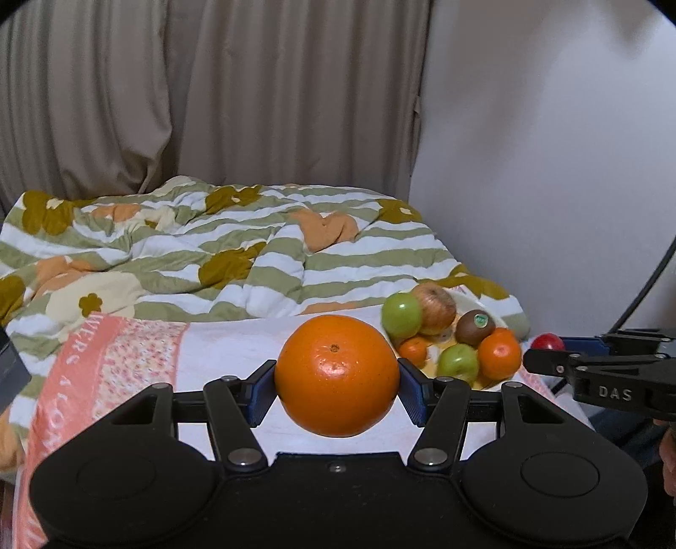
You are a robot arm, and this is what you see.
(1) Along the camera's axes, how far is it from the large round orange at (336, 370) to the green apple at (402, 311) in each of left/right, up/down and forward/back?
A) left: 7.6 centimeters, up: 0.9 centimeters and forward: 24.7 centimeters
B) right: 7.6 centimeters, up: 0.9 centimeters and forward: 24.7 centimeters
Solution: B
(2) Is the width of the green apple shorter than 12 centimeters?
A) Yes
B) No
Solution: A
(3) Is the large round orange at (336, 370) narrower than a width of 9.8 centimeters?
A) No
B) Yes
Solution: B
